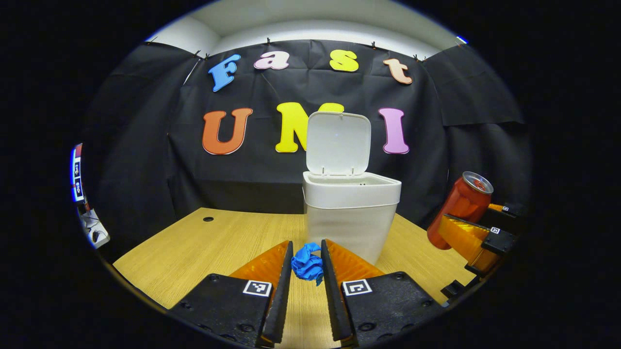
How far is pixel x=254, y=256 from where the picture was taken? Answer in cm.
37.9 cm

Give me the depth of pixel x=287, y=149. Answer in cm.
70.7 cm

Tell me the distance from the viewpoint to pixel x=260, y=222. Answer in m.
0.610 m

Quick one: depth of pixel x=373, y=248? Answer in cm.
27.4 cm

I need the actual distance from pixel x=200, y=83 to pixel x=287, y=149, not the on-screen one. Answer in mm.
772 mm

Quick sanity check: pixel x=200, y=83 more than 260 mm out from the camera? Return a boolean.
True

